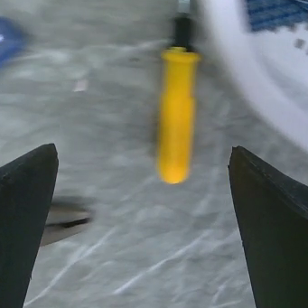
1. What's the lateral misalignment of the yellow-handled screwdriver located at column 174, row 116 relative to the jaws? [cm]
Seen from the wrist camera, the yellow-handled screwdriver located at column 174, row 116 is offset from the fingertips by 1.6 cm right.
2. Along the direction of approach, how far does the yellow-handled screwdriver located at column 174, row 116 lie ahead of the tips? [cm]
The remaining forward travel before the fingers are even with the yellow-handled screwdriver located at column 174, row 116 is 4.5 cm.
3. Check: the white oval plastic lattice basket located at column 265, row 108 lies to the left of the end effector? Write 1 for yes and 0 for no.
0
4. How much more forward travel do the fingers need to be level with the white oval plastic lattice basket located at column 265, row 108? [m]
Along where the gripper points, the separation between its tips and the white oval plastic lattice basket located at column 265, row 108 is 0.015 m.
